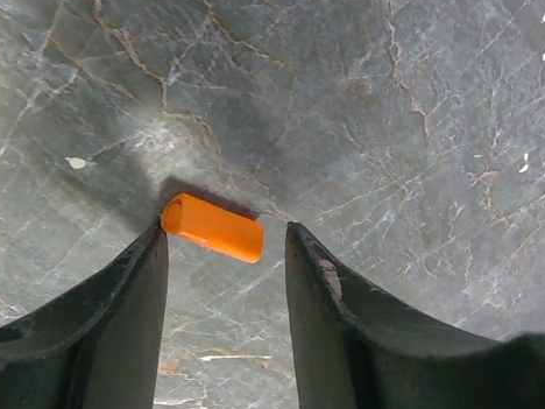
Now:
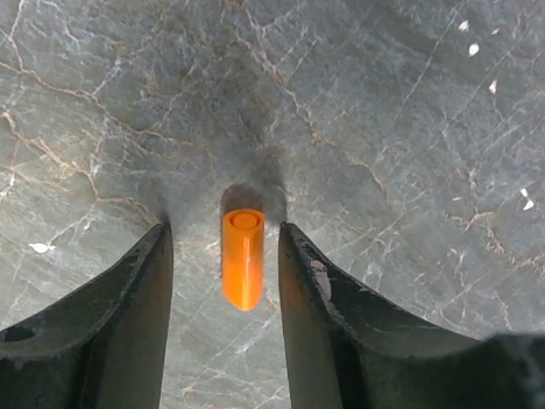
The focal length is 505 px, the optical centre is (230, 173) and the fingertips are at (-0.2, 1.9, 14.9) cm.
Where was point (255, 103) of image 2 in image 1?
[356, 33]
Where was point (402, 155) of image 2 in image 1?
[454, 108]
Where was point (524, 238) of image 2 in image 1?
[509, 198]
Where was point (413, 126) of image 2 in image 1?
[474, 81]
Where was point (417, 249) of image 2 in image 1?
[429, 200]
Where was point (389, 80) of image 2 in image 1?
[474, 32]
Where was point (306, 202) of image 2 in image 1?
[361, 143]
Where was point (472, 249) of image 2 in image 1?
[469, 204]
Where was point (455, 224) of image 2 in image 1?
[467, 179]
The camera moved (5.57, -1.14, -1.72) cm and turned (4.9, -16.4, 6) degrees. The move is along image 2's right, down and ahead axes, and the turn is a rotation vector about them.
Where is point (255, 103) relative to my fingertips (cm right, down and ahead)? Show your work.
In image 1: (356, 33)
Lens distortion: small
Corrected for the turn = (356, 33) rotated by (-4.9, 16.4, -6) degrees = (506, 44)
Parallax in x = 506 - 255 = 251 px
Pixels from centre = 506 - 230 = 276 px
Depth = (focal length × move right - pixels from centre × move ahead) / parallax = (505 × 5.57 - 276 × (-1.72)) / 251 = (2812.85 - (-474.72)) / 251 = 3287.57 / 251 = 13.1 cm
Right of the camera = (x - centre x) × depth / focal length = (255 - 230) × 13.1 / 505 = 0.6 cm
Down from the camera = (y - centre y) × depth / focal length = (103 - 173) × 13.1 / 505 = -1.8 cm
From the fingertips = (right, down, depth) - fingertips = (0.6, -1.8, 13.1) - (-0.2, 1.9, 14.9) = (0.8, -3.7, -1.8) cm
Would the fingertips close on that exact spot? no
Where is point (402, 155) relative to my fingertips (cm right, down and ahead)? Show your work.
In image 1: (454, 108)
Lens distortion: small
Corrected for the turn = (454, 108) rotated by (-4.9, 16.4, -6) degrees = (646, 108)
Parallax in x = 646 - 402 = 244 px
Pixels from centre = 646 - 230 = 416 px
Depth = (focal length × move right - pixels from centre × move ahead) / parallax = (505 × 5.57 - 416 × (-1.72)) / 244 = (2812.85 - (-715.52)) / 244 = 3528.37 / 244 = 14.5 cm
Right of the camera = (x - centre x) × depth / focal length = (402 - 230) × 14.5 / 505 = 4.9 cm
Down from the camera = (y - centre y) × depth / focal length = (155 - 173) × 14.5 / 505 = -0.5 cm
From the fingertips = (right, down, depth) - fingertips = (4.9, -0.5, 14.5) - (-0.2, 1.9, 14.9) = (5.1, -2.4, -0.4) cm
Would the fingertips close on that exact spot? no
